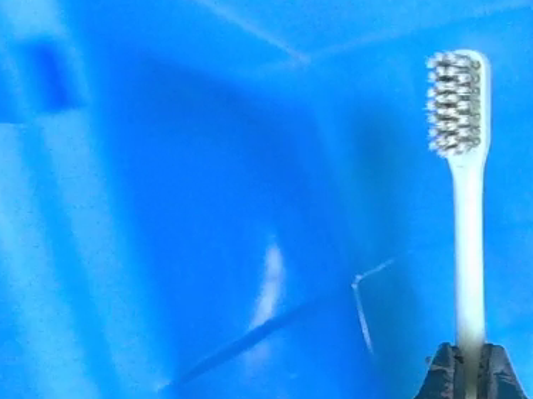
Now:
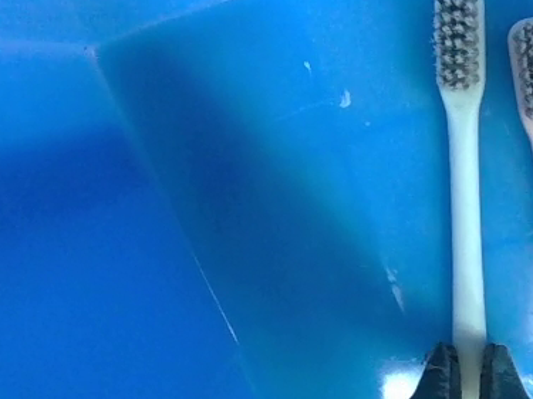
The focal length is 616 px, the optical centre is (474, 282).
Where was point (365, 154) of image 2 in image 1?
hidden
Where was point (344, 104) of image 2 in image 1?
hidden
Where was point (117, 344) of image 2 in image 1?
[297, 225]
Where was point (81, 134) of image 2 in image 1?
[294, 99]
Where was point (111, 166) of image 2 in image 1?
[304, 125]
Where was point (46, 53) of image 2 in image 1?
[284, 47]
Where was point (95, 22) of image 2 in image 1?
[311, 37]
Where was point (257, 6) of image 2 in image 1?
[415, 37]
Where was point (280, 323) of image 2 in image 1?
[389, 259]
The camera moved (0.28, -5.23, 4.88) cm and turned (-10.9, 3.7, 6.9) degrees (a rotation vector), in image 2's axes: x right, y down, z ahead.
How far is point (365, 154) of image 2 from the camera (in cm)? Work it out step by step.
Same point in image 1: hidden, so can't triangulate
Estimated depth ≈ 13.7 cm
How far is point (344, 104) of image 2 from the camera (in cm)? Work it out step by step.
Same point in image 1: hidden, so can't triangulate
Estimated depth ≈ 13.3 cm
